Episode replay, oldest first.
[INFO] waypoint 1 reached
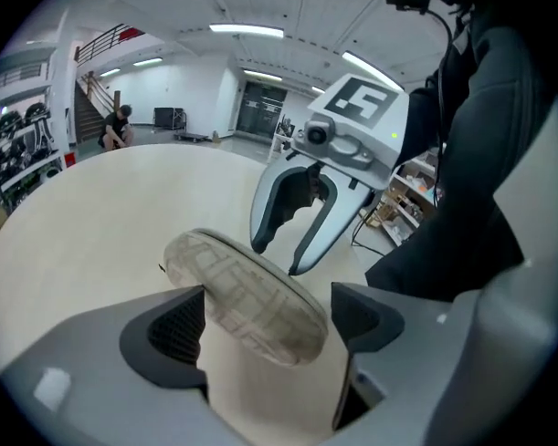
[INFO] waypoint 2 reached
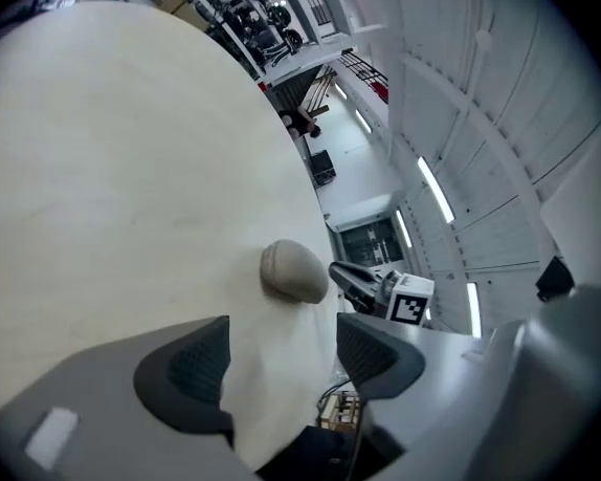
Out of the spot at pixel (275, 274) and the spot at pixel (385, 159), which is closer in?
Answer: the spot at pixel (275, 274)
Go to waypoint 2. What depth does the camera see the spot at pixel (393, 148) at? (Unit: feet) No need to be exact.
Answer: 13 ft
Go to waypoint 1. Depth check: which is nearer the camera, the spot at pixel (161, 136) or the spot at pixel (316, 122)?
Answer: the spot at pixel (316, 122)
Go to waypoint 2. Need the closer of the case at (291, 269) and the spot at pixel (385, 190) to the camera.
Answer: the case at (291, 269)
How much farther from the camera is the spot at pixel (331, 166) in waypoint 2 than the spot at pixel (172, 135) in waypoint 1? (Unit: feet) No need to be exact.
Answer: 5 ft
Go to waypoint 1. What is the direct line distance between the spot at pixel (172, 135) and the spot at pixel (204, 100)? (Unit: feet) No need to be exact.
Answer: 5 ft
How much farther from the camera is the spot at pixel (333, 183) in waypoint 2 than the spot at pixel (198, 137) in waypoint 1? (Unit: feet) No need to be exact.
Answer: 5 ft
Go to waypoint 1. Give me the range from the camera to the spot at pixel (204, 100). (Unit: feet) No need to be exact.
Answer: 10 ft
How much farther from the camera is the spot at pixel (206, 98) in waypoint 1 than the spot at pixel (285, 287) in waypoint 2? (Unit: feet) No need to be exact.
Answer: 9 ft
